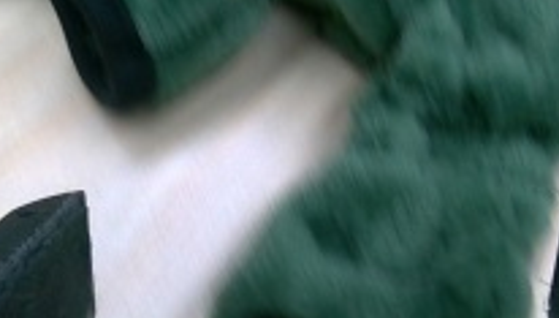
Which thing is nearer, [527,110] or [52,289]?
[52,289]

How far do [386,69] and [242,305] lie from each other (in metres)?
0.071

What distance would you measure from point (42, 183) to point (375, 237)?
0.090m

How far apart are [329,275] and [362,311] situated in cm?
1.0

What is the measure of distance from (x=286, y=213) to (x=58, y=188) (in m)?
0.064

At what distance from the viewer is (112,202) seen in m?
0.156

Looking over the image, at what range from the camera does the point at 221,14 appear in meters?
0.153

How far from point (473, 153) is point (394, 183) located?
23 mm

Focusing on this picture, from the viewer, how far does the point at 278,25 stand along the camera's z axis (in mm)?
186

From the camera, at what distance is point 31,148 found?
162 mm

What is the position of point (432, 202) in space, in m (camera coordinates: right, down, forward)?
(0.035, 0.010, 0.136)

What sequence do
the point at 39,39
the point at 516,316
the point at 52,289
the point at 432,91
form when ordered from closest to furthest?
the point at 52,289, the point at 516,316, the point at 432,91, the point at 39,39

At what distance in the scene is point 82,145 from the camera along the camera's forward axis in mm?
163

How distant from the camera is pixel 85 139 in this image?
16.4 centimetres

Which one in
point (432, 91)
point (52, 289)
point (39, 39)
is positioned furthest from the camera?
point (39, 39)

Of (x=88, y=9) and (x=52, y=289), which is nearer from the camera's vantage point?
(x=52, y=289)

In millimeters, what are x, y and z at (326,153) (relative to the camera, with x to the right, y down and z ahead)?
(13, -1, 166)

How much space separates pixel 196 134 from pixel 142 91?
0.068 ft

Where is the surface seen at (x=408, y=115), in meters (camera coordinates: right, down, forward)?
(0.032, -0.011, 0.146)

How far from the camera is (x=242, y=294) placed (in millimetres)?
124

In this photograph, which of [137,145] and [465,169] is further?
[137,145]

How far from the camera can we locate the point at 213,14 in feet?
0.497

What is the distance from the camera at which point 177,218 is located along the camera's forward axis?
0.506 ft
